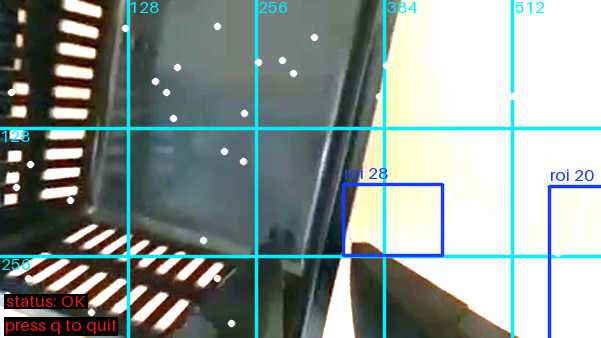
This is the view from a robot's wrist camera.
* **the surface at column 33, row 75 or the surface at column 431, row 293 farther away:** the surface at column 33, row 75
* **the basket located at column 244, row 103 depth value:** 159 mm
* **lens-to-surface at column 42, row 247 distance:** 155 mm
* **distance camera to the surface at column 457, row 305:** 75 mm
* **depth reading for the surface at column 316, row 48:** 152 mm
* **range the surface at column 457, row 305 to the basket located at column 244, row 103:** 102 mm
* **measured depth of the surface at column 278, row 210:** 160 mm
